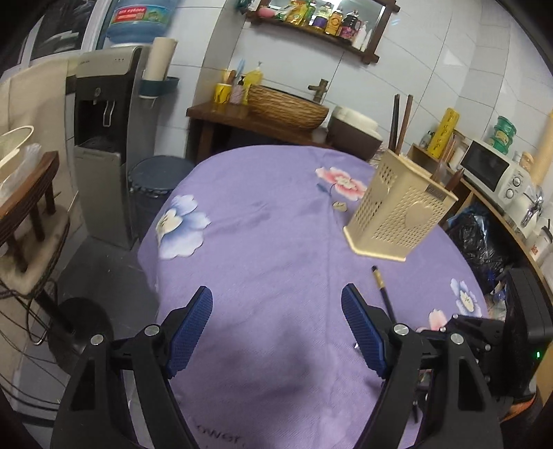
camera distance: the purple flowered tablecloth @ (263, 249) less than the woven basin @ (287, 107)?
1. No
2. Yes
Answer: 2.
Range to the spot at (337, 313)?
1. 10 cm
2. 22 cm
3. 102 cm
4. 47 cm
Answer: 2.
what is distance of the black chopstick @ (382, 292) to the camera
1. 26 cm
2. 16 cm
3. 43 cm
4. 10 cm
Answer: 1.
Determine the distance from the purple flowered tablecloth @ (263, 249) to the beige perforated utensil holder @ (401, 211).
1. 19 cm
2. 38 cm
3. 75 cm
Answer: 1.
Depth check: which is nearer the camera, the beige perforated utensil holder @ (401, 211) or the dark bin @ (156, 180)?
1. the beige perforated utensil holder
2. the dark bin
Answer: 1.
the depth at the spot at (276, 272)?
1. 23 cm
2. 11 cm
Answer: 1.
Camera distance of the spot at (278, 238)?
1. 19 cm
2. 28 cm
3. 58 cm
4. 40 cm
Answer: 2.
